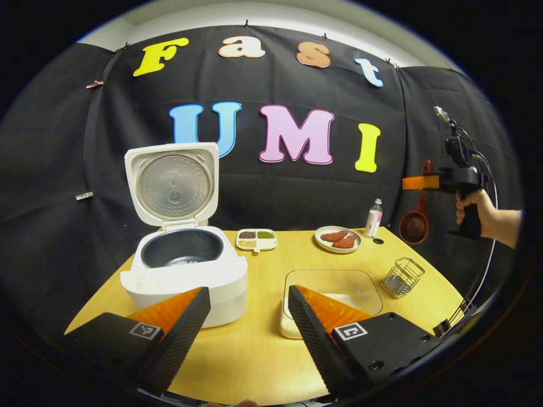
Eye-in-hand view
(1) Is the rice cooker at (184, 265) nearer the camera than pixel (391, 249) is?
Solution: Yep.
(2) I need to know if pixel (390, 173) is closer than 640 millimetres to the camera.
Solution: Nope.
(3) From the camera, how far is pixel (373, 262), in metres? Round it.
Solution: It's roughly 0.55 metres from the lens.
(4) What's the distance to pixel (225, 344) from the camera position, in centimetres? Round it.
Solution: Approximately 25 centimetres.
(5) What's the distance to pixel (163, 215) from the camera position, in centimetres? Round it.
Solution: About 43 centimetres.
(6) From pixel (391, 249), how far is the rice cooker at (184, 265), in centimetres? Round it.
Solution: Close to 77 centimetres.
